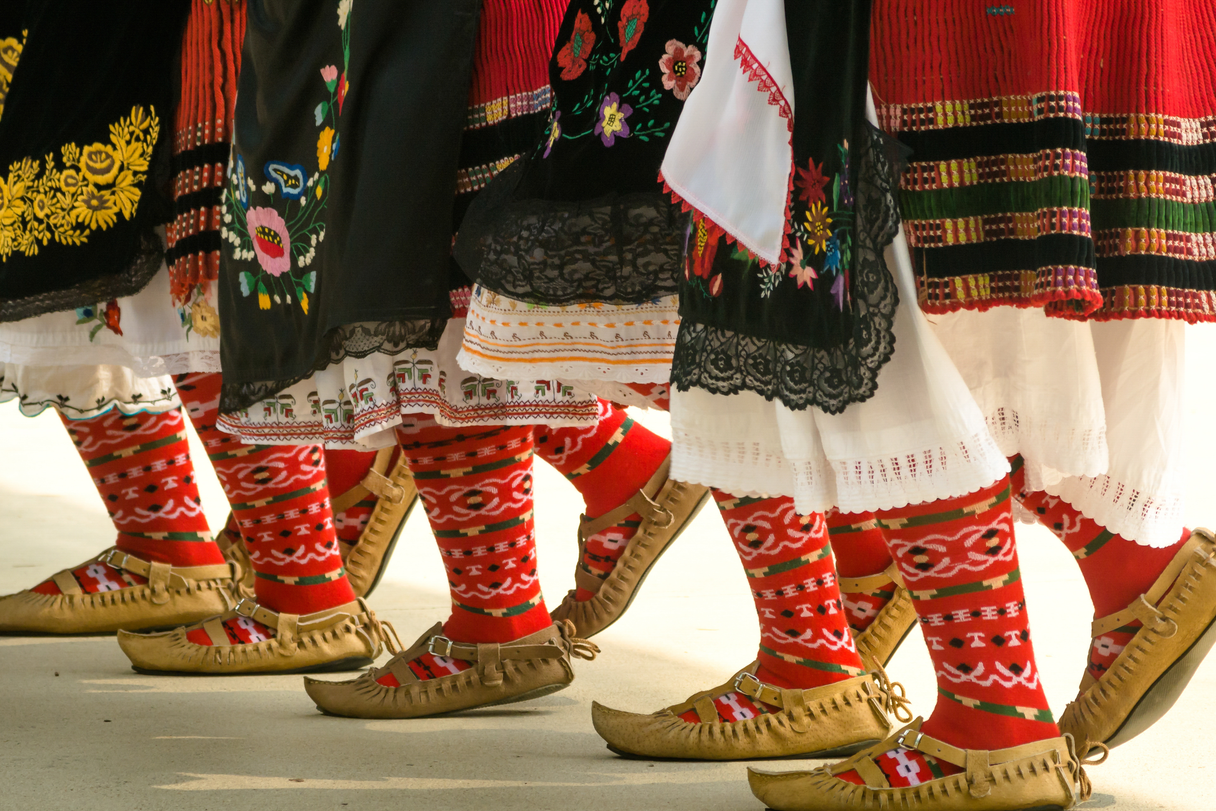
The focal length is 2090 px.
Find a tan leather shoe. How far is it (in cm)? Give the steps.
Position in the image: (939, 795)
Edge pixels: (752, 789), (1102, 759)
Size in pixels = sqrt((1102 - 752)^2 + (789 - 759)^2) = 351 px
Physical size ≈ 26.6 cm
Distance = focal length * physical size / size in pixels = 2090 * 26.6 / 351 = 158.4 cm
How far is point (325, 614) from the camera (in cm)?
217.1
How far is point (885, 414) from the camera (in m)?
1.48
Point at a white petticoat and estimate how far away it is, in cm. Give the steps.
Position in the image: (401, 392)
Edge pixels: (222, 414), (591, 395)
Size in pixels = sqrt((591 - 222)^2 + (414 - 395)^2) = 369 px
Physical size ≈ 32.4 cm
Distance = focal length * physical size / size in pixels = 2090 * 32.4 / 369 = 183.5 cm
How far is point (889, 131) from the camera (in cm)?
149.3
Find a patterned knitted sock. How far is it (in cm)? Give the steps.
Position in the image: (969, 628)
Edge pixels: (960, 500), (960, 768)
Size in pixels = 768 - 500 = 268 px
Physical size ≈ 20.2 cm
Distance = focal length * physical size / size in pixels = 2090 * 20.2 / 268 = 157.5 cm
